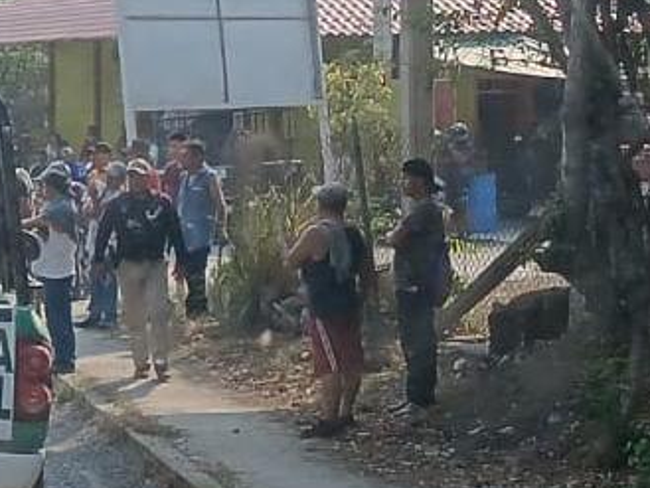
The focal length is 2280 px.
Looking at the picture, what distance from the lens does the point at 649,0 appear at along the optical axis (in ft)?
43.9

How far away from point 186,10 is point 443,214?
6261mm

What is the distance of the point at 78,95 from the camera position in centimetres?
4331

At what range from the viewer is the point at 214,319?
20.1 meters

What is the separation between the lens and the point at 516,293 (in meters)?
16.5

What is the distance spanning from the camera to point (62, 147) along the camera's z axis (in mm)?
32577

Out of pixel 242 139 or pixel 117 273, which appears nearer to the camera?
pixel 117 273

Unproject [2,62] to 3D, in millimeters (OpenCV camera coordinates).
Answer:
(-7119, -4016, 50384)

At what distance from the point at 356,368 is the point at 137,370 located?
13.0 ft

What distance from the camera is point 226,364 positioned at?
1801 cm

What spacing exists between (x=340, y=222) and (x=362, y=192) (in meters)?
3.77

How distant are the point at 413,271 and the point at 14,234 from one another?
399cm

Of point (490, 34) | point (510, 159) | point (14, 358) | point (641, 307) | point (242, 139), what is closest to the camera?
point (14, 358)

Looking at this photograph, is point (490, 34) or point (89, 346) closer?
point (490, 34)

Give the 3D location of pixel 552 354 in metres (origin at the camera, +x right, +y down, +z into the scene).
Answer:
(1.37, 0.67, 13.73)

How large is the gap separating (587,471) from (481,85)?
2475 cm

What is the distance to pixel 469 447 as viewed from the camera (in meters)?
13.1

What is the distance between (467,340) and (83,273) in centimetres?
800

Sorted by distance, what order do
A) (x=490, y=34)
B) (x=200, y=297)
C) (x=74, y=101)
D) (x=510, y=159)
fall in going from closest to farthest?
(x=490, y=34), (x=200, y=297), (x=510, y=159), (x=74, y=101)

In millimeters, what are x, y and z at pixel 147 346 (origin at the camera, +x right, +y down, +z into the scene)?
(-1363, 787, 17414)

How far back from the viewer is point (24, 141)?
44.0 metres

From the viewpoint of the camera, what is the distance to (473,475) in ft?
40.8
